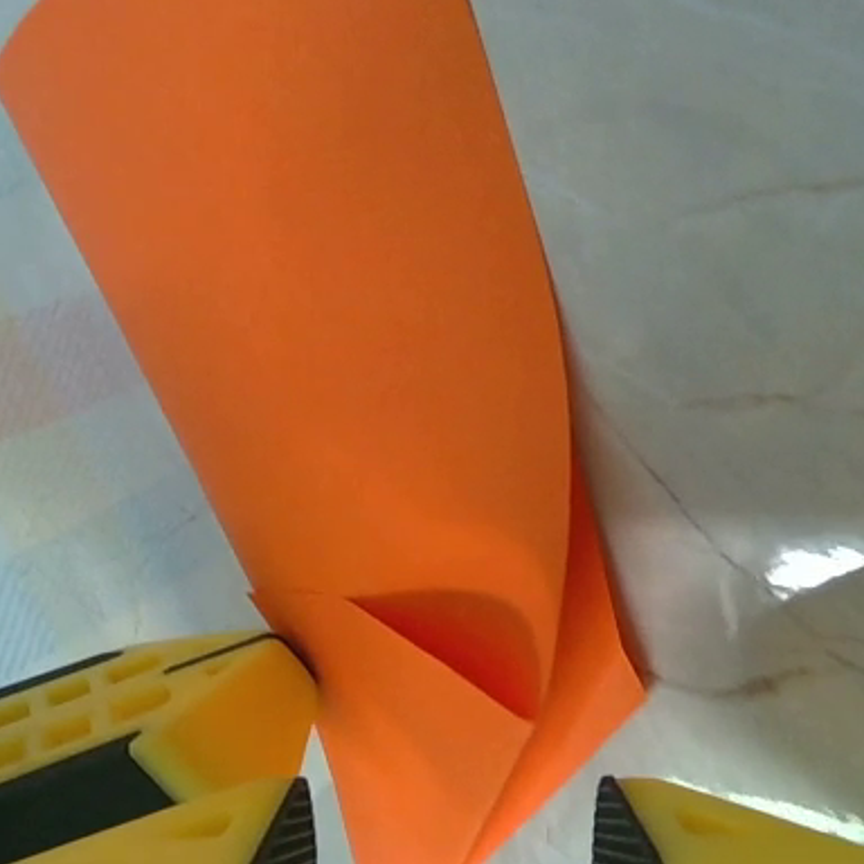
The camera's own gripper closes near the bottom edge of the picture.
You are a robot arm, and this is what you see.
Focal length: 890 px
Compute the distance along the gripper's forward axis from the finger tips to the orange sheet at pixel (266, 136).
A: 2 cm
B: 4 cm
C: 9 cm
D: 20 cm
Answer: B
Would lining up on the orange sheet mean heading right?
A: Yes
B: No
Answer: B
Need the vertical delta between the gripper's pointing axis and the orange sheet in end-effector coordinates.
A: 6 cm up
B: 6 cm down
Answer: A
